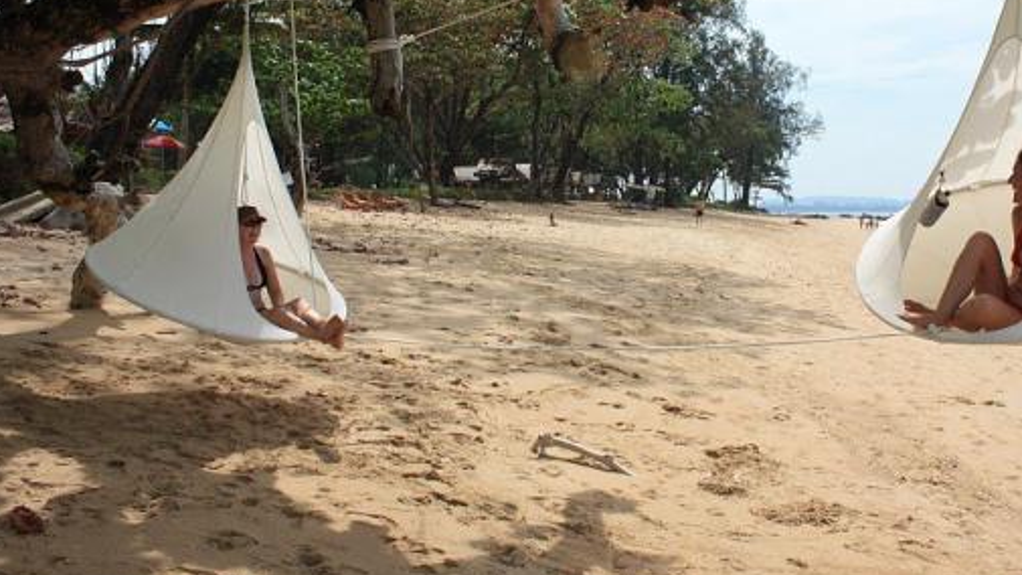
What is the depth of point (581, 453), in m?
3.777
